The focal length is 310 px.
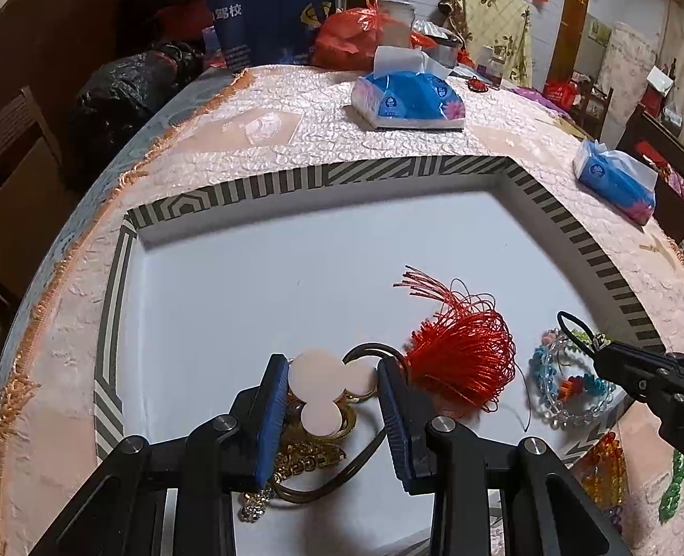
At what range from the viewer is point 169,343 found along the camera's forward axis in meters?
0.157

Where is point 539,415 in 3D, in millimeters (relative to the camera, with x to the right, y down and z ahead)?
(112, 76, 139)

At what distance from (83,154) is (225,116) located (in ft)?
1.444

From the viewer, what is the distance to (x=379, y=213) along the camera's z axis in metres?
0.234

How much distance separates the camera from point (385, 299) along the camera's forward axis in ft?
0.606

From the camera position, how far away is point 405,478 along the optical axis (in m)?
0.067

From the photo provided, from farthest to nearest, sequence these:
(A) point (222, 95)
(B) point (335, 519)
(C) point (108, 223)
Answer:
(A) point (222, 95) > (C) point (108, 223) > (B) point (335, 519)

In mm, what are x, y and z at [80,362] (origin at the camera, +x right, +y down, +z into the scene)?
(-166, 52, 143)

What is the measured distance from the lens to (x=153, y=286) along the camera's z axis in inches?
7.12

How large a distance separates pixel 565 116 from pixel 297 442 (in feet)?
9.583

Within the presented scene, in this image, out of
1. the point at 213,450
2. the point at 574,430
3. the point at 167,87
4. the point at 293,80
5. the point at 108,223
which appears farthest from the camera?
the point at 167,87

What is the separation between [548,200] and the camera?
224 millimetres

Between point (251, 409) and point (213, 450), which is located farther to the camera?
point (251, 409)

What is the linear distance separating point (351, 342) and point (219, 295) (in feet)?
0.275

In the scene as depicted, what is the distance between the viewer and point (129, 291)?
0.161 m

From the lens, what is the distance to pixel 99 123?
44.9 cm

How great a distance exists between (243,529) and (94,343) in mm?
147

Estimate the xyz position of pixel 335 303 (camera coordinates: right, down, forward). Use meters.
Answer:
(-0.004, 0.015, 0.181)

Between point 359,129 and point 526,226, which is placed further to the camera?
point 359,129

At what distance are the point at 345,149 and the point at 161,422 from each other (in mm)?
290

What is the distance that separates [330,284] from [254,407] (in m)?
0.112

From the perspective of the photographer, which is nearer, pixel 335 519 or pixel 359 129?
pixel 335 519

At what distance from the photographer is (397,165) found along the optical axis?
0.751 feet
